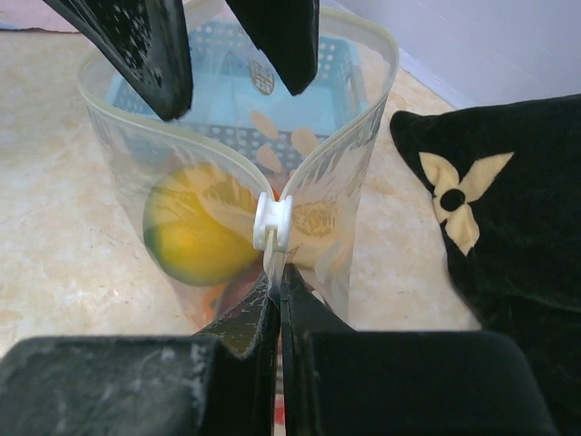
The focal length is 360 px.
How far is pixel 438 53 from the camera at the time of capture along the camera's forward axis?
2.064 ft

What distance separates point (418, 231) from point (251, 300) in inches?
15.30

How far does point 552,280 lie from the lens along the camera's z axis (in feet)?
1.02

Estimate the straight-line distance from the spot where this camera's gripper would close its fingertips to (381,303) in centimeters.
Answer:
26.7

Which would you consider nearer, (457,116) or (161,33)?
(161,33)

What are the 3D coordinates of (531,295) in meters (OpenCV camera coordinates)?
(0.222, 0.069, 0.324)

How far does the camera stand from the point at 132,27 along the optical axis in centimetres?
8.1

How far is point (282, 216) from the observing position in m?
0.11

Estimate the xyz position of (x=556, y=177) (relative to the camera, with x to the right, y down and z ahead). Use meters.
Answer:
(0.255, -0.041, 0.336)

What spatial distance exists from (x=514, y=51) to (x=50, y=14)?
0.73 meters

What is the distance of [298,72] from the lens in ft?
0.43

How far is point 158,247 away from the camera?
20.8 cm

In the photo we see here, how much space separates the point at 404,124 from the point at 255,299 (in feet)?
1.56

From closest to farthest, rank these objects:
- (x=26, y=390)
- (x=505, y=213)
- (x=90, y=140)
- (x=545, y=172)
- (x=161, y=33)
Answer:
(x=26, y=390)
(x=161, y=33)
(x=545, y=172)
(x=505, y=213)
(x=90, y=140)

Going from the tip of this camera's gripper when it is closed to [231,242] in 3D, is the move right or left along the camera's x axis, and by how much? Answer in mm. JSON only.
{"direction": "left", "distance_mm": 30}

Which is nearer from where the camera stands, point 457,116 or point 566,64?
point 457,116

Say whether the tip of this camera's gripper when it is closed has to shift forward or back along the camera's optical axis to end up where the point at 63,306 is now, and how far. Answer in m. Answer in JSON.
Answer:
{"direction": "forward", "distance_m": 0.184}

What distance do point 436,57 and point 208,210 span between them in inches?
23.90

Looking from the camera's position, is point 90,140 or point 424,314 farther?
point 90,140

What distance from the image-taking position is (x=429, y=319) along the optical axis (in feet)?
1.26

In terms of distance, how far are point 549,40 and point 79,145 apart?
2.160 feet

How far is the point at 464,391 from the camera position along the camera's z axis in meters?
0.03

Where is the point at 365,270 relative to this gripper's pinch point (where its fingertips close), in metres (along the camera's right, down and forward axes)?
(0.089, 0.036, 0.257)

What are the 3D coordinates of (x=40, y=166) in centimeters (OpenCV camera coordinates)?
(-29.4, -6.4, 41.4)

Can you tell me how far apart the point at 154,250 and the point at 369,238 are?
0.28m

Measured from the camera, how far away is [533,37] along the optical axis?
0.52 metres

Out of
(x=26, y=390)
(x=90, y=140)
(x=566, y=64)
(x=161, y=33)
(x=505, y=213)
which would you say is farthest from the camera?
(x=566, y=64)
